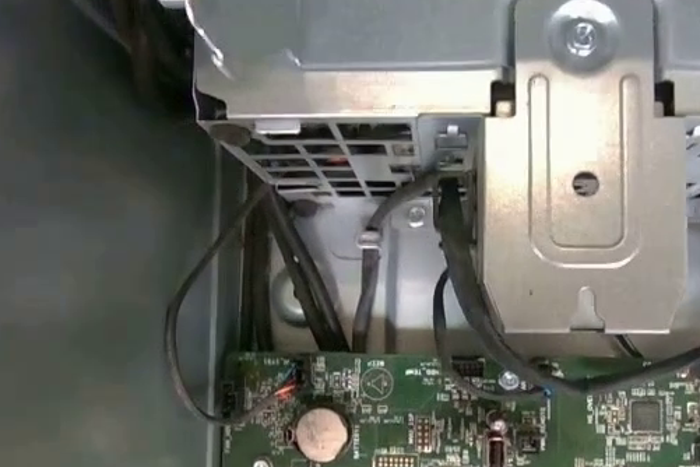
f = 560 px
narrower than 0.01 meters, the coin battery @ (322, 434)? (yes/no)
no

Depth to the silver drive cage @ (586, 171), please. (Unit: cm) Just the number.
13.3

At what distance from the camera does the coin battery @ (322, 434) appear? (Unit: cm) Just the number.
20.8

